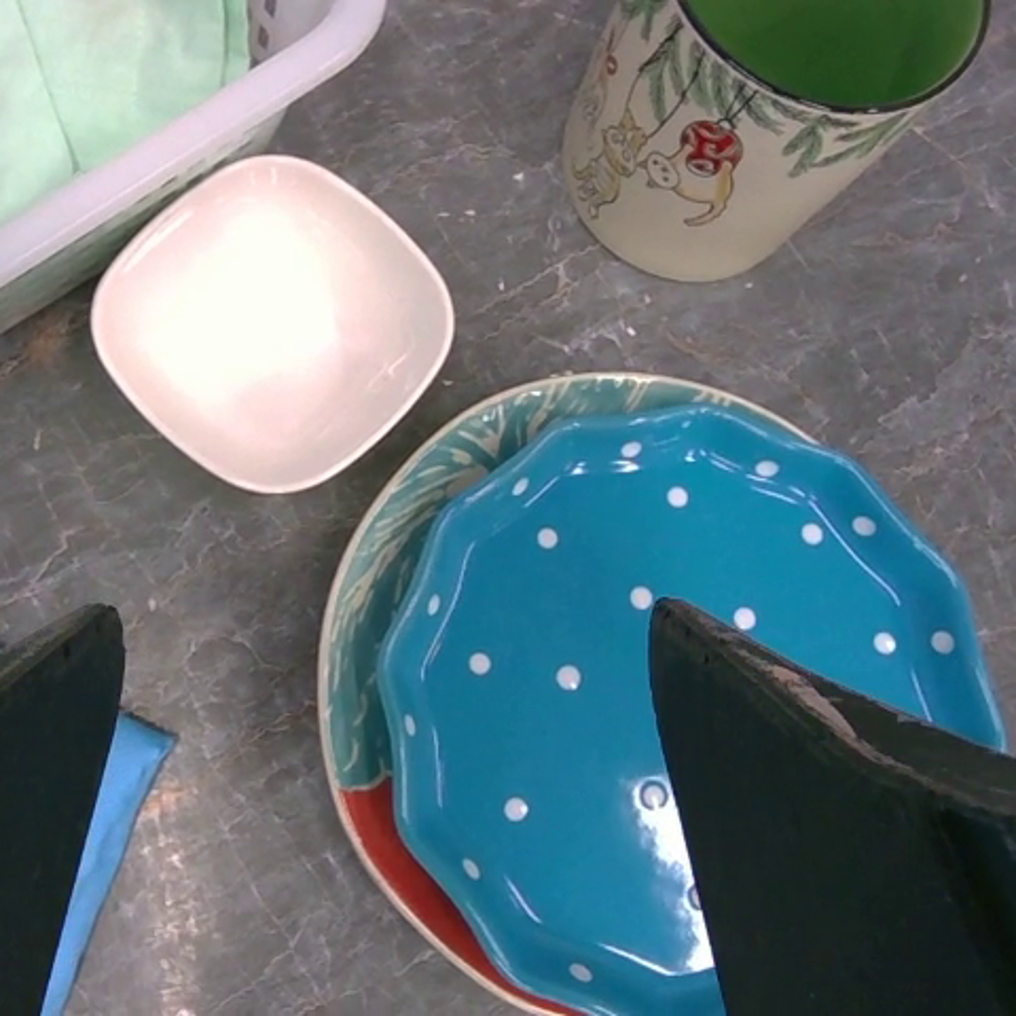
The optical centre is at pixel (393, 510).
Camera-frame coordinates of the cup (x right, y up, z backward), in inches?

(4.0, 4.7, -10.2)

